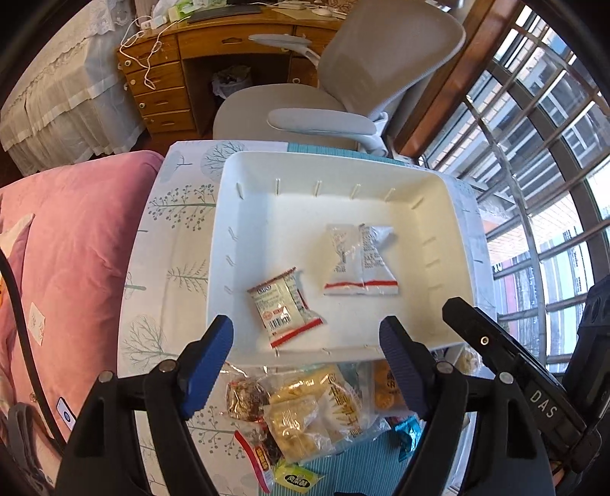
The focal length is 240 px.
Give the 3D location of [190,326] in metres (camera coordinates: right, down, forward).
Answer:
(-0.150, 0.091, 0.279)

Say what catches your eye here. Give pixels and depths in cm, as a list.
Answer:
- silver pouch (362, 263): 28.3 cm
- white bin (459, 245): 27.4 cm
- small cracker packet (284, 304): 28.6 cm

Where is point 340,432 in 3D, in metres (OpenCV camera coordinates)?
(0.046, 0.216, 0.230)

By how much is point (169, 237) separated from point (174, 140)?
122.1 cm

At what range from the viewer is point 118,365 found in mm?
240

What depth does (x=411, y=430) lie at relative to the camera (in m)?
0.24

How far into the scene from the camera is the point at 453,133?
0.68 m

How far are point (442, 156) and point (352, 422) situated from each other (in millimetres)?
975

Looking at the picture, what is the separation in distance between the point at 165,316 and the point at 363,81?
2.343 feet

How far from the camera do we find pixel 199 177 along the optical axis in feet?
1.15

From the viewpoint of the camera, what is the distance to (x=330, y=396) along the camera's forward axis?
9.32 inches

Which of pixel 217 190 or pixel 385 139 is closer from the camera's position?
pixel 217 190

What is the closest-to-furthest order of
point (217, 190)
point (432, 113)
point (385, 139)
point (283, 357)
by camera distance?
point (283, 357)
point (217, 190)
point (432, 113)
point (385, 139)

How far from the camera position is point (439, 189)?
12.13 inches

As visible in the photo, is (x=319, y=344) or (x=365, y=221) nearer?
(x=319, y=344)

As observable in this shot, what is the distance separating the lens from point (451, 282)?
0.941 feet

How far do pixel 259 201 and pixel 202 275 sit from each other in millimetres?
138

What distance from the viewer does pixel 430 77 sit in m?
0.56
